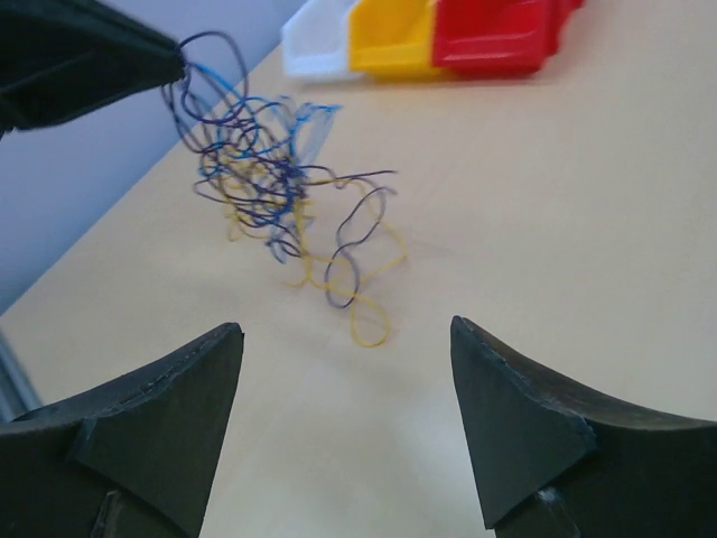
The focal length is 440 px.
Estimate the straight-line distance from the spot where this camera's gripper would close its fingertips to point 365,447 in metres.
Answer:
0.170

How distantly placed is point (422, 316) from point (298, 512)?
157mm

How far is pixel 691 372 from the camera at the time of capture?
240mm

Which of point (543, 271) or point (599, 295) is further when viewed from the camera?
point (543, 271)

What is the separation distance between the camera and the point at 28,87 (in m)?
0.211

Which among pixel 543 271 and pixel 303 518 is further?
pixel 543 271

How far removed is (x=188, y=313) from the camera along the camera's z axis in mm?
446

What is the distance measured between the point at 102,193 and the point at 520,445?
78.2 centimetres

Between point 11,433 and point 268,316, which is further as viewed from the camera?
point 268,316

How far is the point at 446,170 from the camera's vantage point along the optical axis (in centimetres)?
42.0

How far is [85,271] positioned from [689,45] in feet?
2.355

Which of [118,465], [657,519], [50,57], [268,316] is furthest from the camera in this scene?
[268,316]

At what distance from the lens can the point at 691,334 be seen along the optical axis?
0.824 feet

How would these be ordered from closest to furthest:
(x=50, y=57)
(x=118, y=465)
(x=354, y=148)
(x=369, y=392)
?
(x=118, y=465) → (x=50, y=57) → (x=369, y=392) → (x=354, y=148)

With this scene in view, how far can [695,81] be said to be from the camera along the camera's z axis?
363mm

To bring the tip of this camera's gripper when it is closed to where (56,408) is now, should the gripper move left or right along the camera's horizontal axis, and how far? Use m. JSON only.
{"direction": "left", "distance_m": 0.050}

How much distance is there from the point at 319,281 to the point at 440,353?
137 mm

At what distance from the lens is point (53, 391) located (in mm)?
459

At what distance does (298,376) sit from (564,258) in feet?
0.708

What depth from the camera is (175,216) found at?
57.6 centimetres

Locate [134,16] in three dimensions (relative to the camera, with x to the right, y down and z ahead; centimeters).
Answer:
(-34.5, -39.1, 66.8)

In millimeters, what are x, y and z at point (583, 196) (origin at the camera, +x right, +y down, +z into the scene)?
(171, -58, 339)

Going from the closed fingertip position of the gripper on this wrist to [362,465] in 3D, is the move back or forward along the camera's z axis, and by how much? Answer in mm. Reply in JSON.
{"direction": "forward", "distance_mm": 133}

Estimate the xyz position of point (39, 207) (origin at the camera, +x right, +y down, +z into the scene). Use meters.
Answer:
(-0.478, -0.096, 0.652)

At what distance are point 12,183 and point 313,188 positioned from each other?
1.511 feet

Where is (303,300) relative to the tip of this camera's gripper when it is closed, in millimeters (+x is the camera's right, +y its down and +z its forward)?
(-46, 6, 243)

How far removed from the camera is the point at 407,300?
0.347 metres
